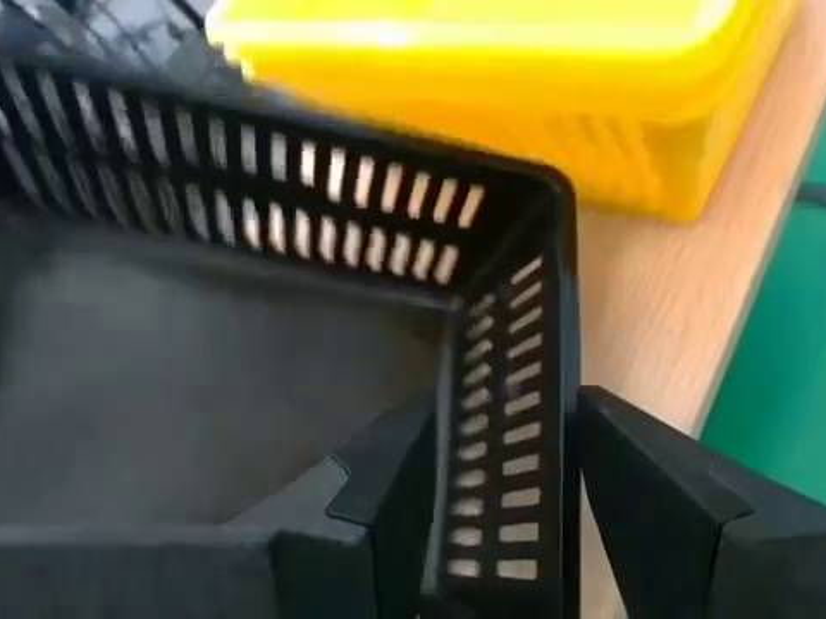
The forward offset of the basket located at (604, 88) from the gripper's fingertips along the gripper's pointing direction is 20 millimeters.
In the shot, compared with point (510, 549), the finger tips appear higher.
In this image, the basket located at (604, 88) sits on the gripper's right.
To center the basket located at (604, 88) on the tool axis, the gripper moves 17 millimeters right and 60 millimeters up.
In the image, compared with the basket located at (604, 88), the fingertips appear lower.
